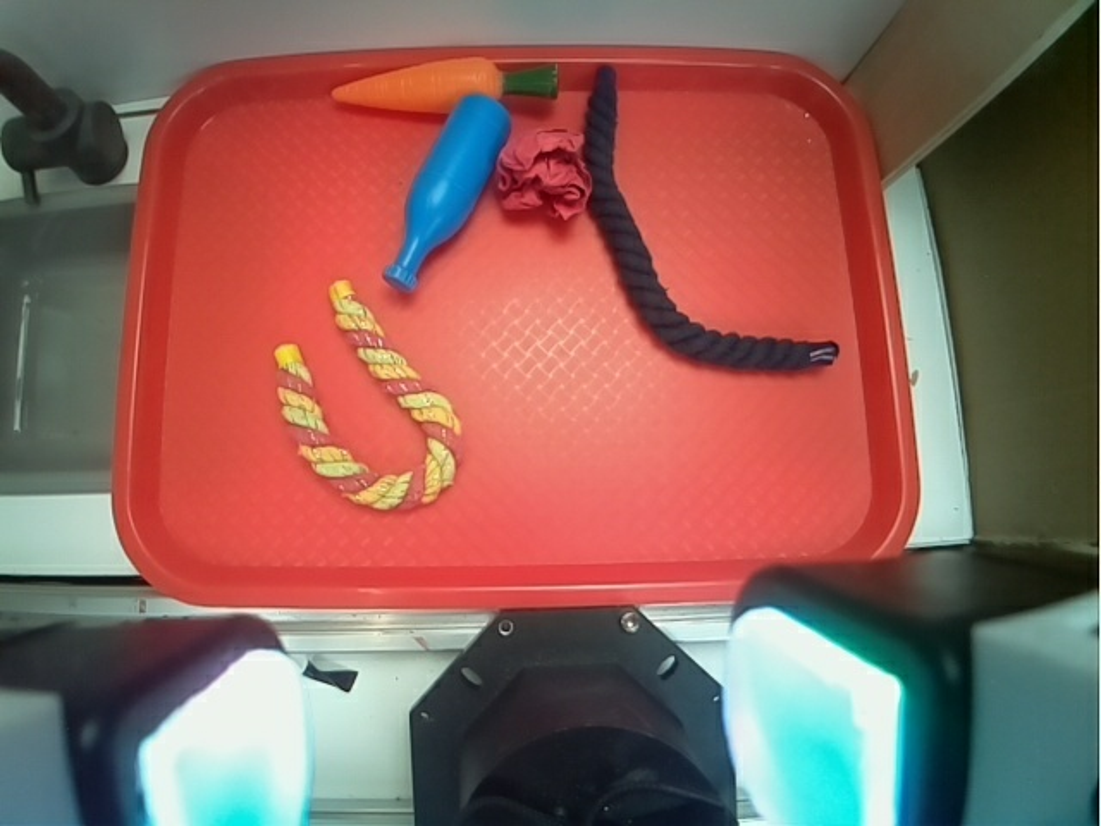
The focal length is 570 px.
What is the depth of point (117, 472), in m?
0.264
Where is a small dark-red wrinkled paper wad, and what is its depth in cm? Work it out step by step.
Position in the image: (544, 176)
Endpoints: (496, 184), (585, 171)
Span in the image = √((585 − 496)² + (184 − 171)²) = 90 px
True span ≈ 4.6 cm
Distance from the camera = focal length × true span ÷ span in the image = 570 × 4.6 ÷ 90 = 29.1 cm
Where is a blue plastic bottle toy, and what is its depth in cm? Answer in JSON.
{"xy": [448, 190], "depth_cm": 27.7}
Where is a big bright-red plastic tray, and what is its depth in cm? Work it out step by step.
Position in the image: (516, 499)
Endpoints: (124, 332), (898, 323)
Span in the image = √((898 − 124)² + (332 − 323)²) = 774 px
True span ≈ 39.8 cm
Distance from the camera = focal length × true span ÷ span in the image = 570 × 39.8 ÷ 774 = 29.3 cm
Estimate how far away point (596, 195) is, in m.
0.297
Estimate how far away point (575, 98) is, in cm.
31.8
